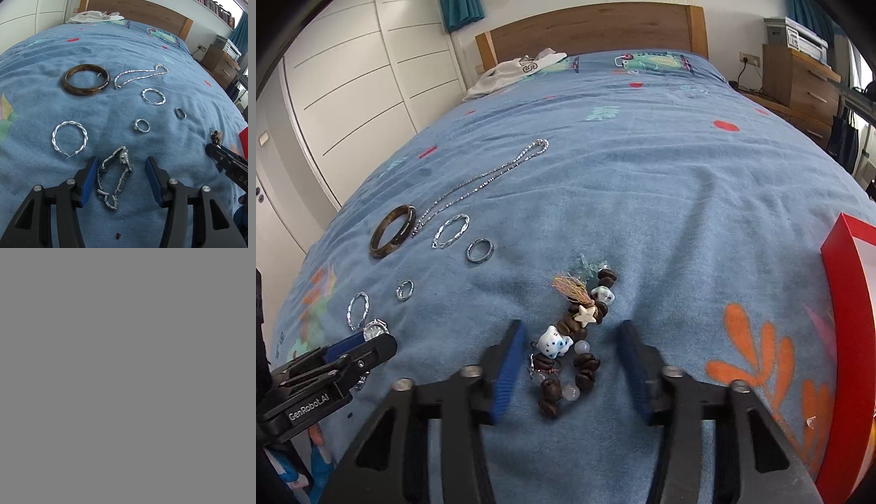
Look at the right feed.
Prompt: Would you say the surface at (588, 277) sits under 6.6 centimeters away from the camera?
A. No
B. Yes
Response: A.

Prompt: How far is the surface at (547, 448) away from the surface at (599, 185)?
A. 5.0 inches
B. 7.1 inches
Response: B.

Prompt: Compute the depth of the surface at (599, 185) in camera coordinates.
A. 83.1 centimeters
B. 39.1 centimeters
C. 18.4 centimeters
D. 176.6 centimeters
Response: C.

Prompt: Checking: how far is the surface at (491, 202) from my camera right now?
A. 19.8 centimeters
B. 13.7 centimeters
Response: A.

